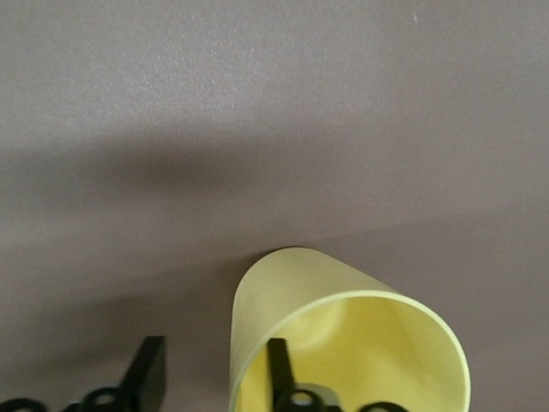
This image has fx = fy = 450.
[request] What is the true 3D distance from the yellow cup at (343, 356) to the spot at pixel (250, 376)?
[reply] 2 inches.
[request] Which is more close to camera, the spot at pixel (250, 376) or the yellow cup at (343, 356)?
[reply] The spot at pixel (250, 376).
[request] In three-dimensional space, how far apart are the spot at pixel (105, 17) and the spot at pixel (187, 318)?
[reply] 5 inches.
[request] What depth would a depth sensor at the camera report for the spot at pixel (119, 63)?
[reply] 7 inches.
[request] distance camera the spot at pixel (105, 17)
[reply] 7 inches.
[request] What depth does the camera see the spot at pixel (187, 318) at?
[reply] 8 inches.
